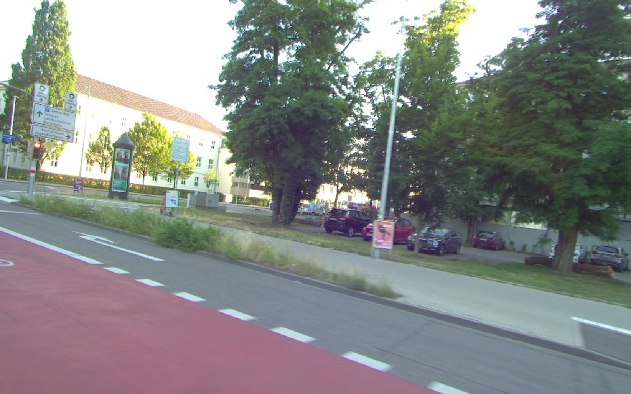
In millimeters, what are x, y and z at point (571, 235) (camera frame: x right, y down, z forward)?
(11296, 1616, 16272)

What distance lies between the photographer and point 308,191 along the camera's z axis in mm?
26300

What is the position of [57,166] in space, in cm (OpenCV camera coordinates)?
(-3918, -433, 5917)

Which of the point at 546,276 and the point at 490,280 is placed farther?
the point at 546,276

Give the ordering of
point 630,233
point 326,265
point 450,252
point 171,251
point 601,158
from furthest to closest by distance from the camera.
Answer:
point 630,233 > point 450,252 > point 601,158 > point 171,251 > point 326,265

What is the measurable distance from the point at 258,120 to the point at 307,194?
950cm

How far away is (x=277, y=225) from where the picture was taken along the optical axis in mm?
22224

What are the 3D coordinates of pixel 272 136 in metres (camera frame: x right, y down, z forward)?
(-2.39, -3.23, 21.17)

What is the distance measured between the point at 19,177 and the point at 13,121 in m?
7.88

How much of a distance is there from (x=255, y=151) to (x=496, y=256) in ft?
52.9

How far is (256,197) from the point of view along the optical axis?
7298 cm

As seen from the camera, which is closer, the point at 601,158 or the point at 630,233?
the point at 601,158

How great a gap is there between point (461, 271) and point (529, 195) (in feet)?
25.5

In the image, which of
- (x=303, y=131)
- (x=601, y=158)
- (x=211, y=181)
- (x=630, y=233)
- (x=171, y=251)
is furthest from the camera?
(x=211, y=181)

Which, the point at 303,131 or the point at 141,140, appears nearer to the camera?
the point at 303,131

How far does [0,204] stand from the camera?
1787 cm

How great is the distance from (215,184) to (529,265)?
58.5 m

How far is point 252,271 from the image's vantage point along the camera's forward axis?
888 cm

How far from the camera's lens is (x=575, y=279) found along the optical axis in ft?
50.0

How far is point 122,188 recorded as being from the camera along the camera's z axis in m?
31.7

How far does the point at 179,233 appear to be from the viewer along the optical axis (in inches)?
439

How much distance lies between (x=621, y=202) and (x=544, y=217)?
9.37 ft

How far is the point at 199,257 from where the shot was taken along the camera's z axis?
1008cm
